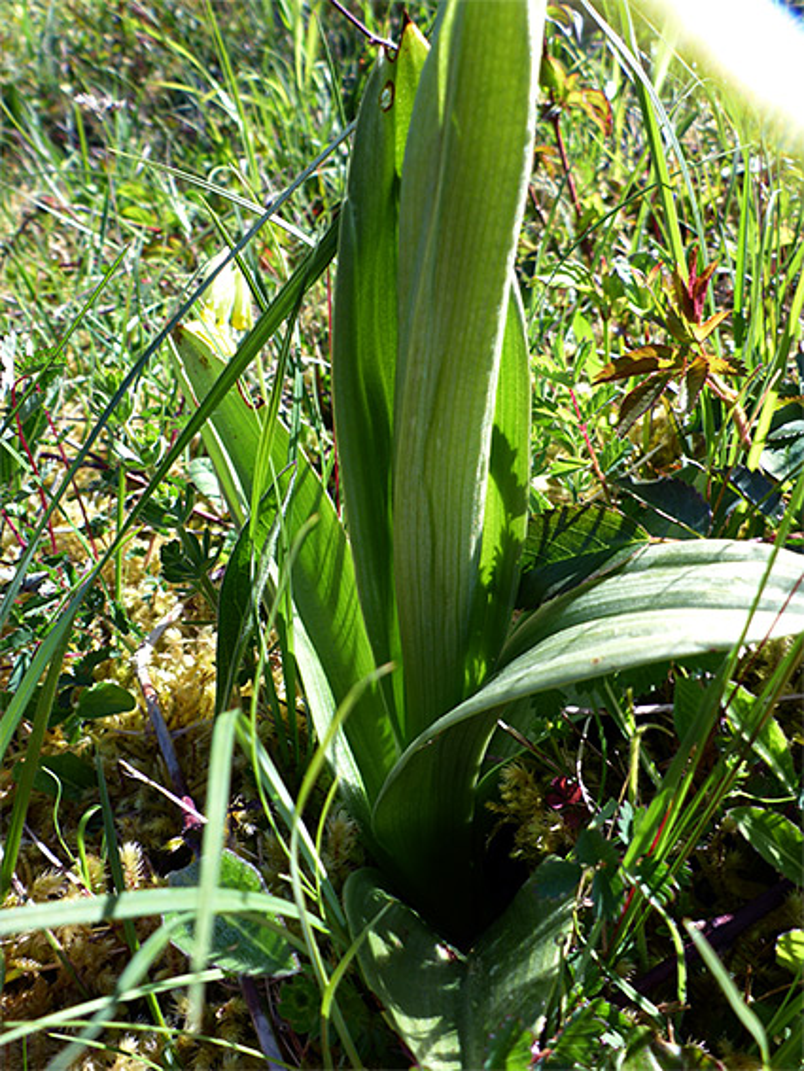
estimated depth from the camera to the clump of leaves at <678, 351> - 0.30 metres
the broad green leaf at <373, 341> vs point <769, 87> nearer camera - the broad green leaf at <373, 341>
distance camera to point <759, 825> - 0.27 metres
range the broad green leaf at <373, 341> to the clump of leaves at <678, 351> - 0.07 metres
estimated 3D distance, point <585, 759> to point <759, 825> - 0.06 metres
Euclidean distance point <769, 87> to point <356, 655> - 0.18 metres
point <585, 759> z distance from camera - 0.32 metres
